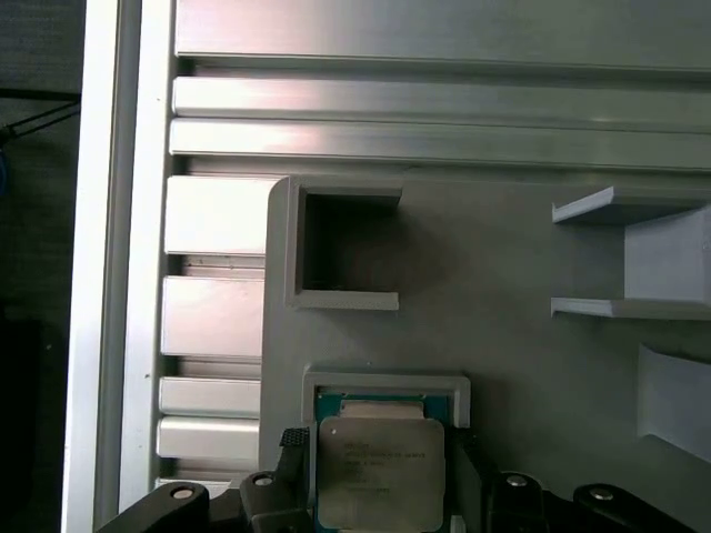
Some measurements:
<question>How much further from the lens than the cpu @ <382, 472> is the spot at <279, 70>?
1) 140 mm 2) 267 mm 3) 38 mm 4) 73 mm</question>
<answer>3) 38 mm</answer>
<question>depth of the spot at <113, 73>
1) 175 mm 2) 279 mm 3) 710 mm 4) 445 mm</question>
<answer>1) 175 mm</answer>
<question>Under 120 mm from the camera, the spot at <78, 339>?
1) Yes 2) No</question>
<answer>2) No</answer>
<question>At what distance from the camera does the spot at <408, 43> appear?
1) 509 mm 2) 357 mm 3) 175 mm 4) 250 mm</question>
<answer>3) 175 mm</answer>
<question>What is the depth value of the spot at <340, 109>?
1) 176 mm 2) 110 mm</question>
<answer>1) 176 mm</answer>
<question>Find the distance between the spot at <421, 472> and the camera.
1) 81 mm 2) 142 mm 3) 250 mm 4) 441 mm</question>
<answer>2) 142 mm</answer>
